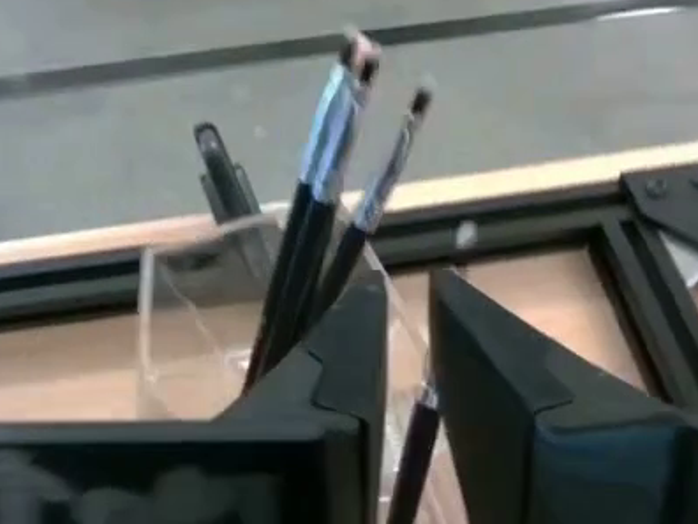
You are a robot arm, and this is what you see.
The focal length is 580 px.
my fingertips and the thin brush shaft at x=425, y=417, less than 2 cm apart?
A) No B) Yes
A)

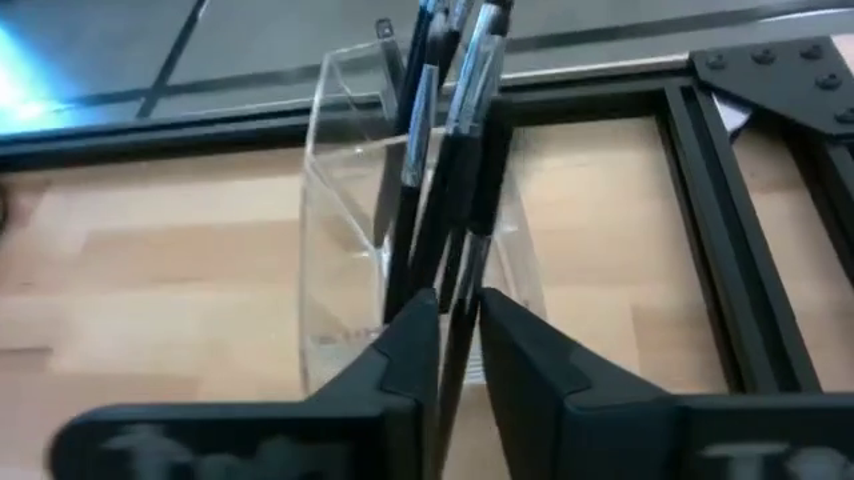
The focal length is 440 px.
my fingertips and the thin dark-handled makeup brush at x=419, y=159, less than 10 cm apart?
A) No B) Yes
B)

